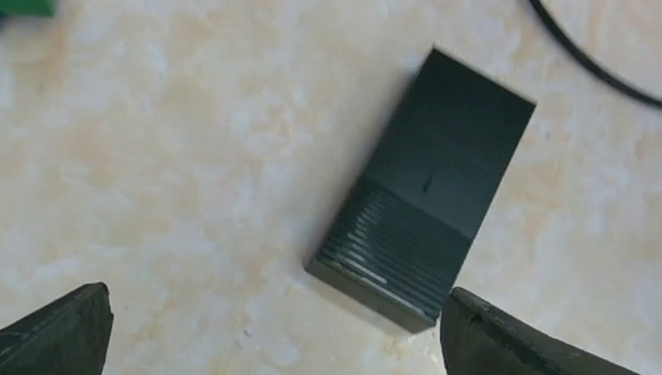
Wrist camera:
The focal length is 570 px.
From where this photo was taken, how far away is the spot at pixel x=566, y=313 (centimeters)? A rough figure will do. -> 32 centimeters, roughly.
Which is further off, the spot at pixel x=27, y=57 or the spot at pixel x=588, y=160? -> The spot at pixel x=588, y=160 is farther.
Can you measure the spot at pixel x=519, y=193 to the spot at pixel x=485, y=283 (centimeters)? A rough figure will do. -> ~6 centimeters
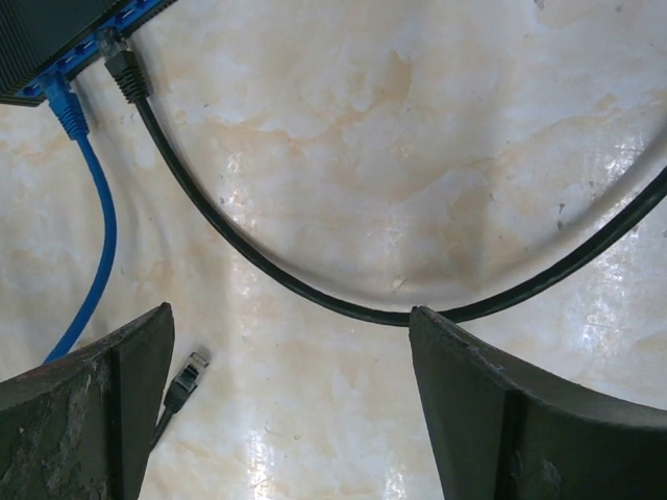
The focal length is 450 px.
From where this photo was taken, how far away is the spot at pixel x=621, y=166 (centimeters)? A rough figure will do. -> 17 centimeters, roughly.
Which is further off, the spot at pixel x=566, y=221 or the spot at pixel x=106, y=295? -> The spot at pixel x=106, y=295 is farther.
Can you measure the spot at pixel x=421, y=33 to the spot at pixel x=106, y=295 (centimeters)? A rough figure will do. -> ~22 centimeters
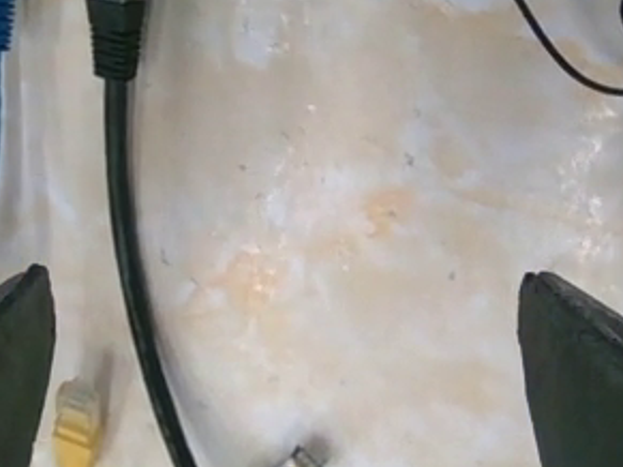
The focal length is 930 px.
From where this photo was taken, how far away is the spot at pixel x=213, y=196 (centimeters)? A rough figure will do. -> 26 centimeters, roughly.
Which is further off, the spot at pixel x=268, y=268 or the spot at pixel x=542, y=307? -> The spot at pixel x=268, y=268 is farther.
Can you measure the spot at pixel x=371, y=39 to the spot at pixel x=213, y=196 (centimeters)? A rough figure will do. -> ~7 centimeters
